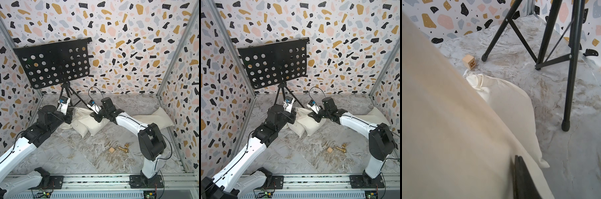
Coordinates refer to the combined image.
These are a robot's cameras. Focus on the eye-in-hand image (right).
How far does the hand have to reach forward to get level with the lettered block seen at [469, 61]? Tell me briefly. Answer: About 30.1 centimeters.
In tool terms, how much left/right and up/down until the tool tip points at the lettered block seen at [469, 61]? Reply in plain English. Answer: 13.3 centimeters to the left and 2.8 centimeters up in the gripper's frame.
